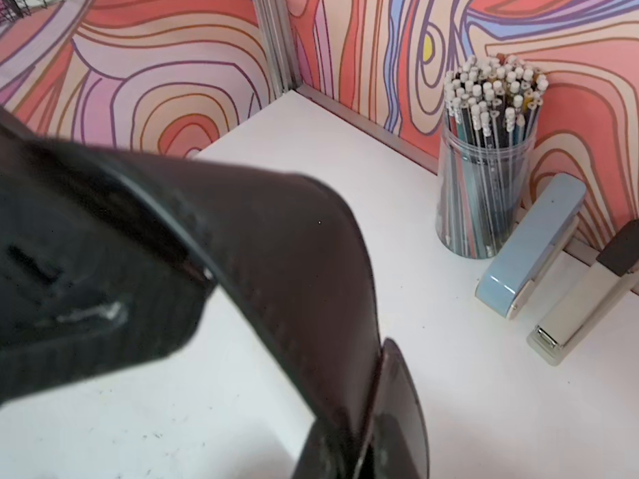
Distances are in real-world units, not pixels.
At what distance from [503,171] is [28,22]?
1.675ft

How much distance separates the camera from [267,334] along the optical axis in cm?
7.3

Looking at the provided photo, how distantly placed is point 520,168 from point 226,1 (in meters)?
0.449

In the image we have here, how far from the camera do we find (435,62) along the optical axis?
0.515 m

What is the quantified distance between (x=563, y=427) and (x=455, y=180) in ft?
0.713

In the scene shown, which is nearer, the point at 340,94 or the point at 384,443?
the point at 384,443

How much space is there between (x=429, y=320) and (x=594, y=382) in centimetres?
15.2

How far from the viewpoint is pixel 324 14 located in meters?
0.612

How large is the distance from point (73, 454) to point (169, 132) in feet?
1.273

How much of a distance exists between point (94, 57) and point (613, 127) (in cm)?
57.5

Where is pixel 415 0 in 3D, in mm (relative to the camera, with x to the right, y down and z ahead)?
(109, -253, 485)

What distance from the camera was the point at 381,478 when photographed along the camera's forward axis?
0.073 m

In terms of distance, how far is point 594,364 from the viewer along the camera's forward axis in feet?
1.346

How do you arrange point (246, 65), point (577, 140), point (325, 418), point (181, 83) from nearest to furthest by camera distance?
1. point (325, 418)
2. point (577, 140)
3. point (181, 83)
4. point (246, 65)

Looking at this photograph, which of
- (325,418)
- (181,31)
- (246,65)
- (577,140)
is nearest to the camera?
(325,418)

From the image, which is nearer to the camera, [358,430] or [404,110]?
[358,430]

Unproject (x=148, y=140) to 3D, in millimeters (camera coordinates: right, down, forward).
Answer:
(-235, -132, 658)

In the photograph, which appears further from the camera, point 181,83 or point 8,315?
point 181,83

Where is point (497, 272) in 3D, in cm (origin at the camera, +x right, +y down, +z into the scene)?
(16.9, 2.8, 42.6)

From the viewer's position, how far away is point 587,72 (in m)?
0.390

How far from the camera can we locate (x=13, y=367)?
8.8cm

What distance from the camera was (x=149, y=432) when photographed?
1.469ft

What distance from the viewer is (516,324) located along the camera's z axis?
17.44 inches
